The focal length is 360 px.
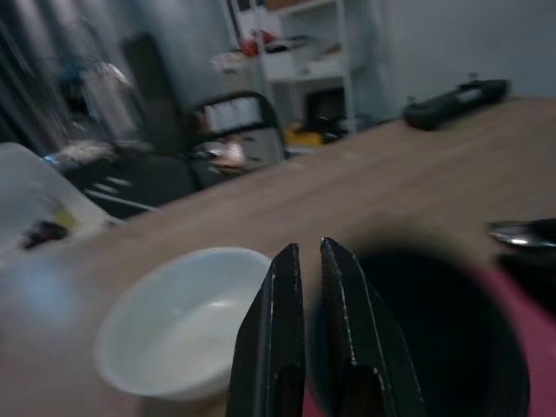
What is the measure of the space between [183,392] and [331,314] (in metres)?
0.193

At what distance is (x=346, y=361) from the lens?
65mm

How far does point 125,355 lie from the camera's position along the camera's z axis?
0.283m

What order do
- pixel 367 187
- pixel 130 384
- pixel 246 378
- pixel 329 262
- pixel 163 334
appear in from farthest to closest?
pixel 367 187 → pixel 163 334 → pixel 130 384 → pixel 329 262 → pixel 246 378

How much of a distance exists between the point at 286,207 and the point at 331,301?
423 mm

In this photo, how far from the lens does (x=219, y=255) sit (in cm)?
34.7

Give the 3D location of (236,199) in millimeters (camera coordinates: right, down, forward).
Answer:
(-68, -18, 568)

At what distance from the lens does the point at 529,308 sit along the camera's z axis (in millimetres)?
255

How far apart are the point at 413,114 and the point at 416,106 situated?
0.022 meters

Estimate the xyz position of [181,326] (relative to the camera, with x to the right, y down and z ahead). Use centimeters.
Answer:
(-9.0, 10.5, 32.7)

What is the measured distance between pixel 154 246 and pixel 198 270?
0.174 metres

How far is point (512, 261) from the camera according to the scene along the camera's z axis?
0.310 metres

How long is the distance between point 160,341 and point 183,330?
0.071 feet

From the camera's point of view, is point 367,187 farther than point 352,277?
Yes

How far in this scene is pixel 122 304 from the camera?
0.317m

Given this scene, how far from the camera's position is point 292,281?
0.086 m

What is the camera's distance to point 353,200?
47.4 centimetres

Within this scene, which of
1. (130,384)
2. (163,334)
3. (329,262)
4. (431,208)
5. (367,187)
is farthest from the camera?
(367,187)

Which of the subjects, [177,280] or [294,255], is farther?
[177,280]

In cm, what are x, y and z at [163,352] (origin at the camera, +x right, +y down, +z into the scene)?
(-9.8, 11.9, 30.3)

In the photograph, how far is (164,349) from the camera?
30.5 centimetres

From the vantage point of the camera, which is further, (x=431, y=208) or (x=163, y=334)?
(x=431, y=208)

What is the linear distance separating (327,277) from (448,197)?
1.268ft
